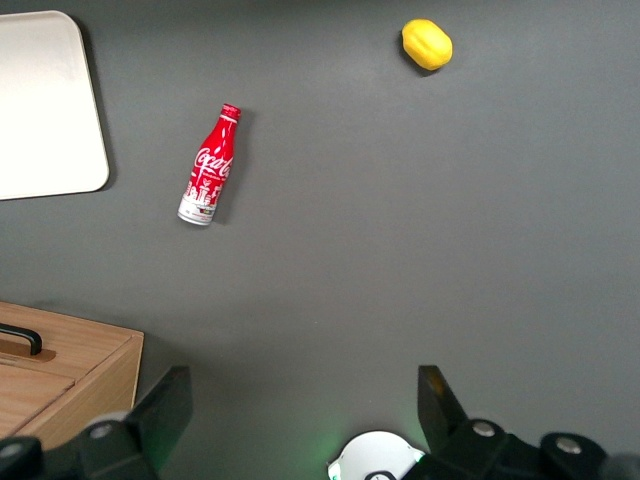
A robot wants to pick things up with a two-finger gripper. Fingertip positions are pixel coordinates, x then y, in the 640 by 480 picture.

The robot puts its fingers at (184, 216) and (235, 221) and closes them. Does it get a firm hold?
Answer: No

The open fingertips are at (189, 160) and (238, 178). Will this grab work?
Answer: Yes

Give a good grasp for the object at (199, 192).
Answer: [[193, 157], [235, 174]]

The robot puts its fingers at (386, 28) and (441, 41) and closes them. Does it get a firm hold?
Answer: No

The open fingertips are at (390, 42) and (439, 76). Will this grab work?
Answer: No

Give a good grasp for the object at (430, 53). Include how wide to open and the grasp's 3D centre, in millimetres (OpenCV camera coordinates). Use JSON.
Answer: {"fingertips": [[410, 70], [443, 25]], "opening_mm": 78, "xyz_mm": [152, -286, 570]}

